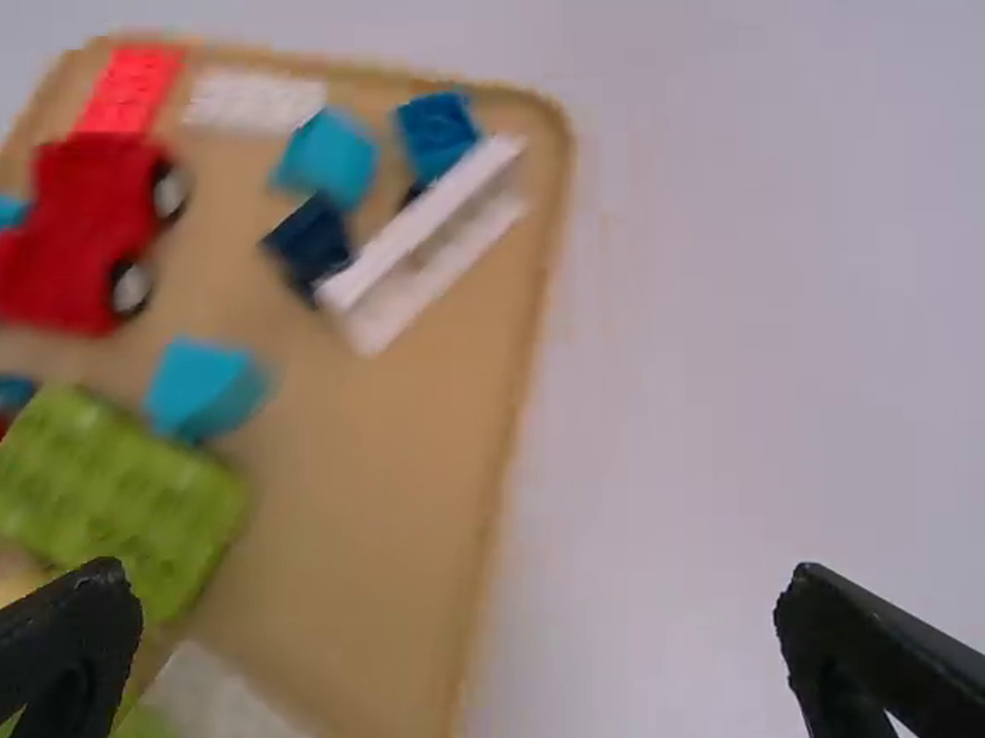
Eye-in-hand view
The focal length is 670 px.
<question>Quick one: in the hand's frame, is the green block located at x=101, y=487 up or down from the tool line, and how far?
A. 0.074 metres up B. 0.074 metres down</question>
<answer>B.</answer>
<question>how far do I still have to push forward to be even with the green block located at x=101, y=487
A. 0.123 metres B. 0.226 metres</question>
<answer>A.</answer>
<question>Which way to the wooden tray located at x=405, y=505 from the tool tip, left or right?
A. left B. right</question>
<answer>A.</answer>
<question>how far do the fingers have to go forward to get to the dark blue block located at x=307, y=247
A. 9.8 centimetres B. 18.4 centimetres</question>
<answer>B.</answer>
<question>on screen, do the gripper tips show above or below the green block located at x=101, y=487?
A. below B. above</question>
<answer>A.</answer>
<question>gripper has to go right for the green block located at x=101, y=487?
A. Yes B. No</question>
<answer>B.</answer>
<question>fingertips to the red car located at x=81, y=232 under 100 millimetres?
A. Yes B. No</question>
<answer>B.</answer>
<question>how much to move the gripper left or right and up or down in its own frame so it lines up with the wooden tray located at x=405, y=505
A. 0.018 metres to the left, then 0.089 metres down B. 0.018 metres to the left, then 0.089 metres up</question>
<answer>A.</answer>
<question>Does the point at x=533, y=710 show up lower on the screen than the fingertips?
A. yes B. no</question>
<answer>A.</answer>
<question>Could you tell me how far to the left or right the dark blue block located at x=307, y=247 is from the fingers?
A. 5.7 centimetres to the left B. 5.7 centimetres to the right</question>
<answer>A.</answer>
